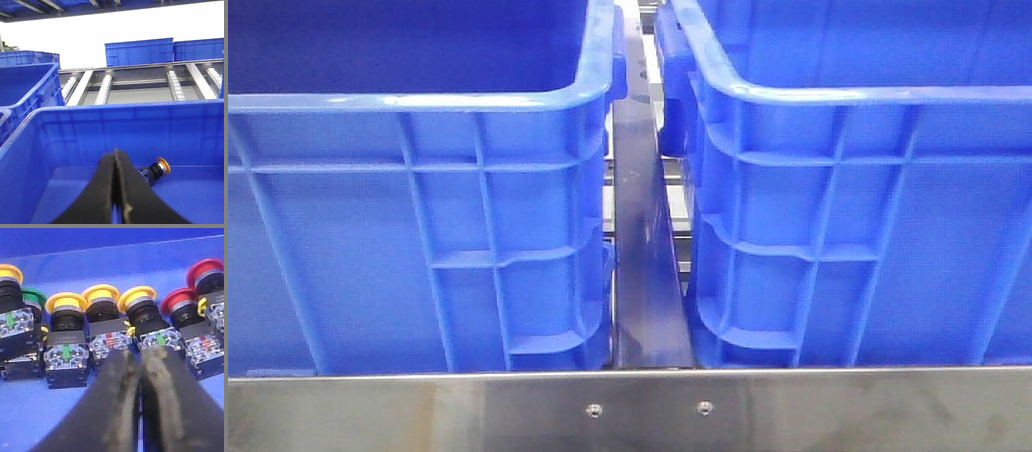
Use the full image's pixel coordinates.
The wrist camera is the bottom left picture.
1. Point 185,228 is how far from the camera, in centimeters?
50.6 centimeters
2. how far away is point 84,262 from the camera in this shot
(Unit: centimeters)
50.5 centimeters
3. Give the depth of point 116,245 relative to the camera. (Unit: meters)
0.514 meters
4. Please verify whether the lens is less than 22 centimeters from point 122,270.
nope
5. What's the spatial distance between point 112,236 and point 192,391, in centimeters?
42.9 centimeters
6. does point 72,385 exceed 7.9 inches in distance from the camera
yep
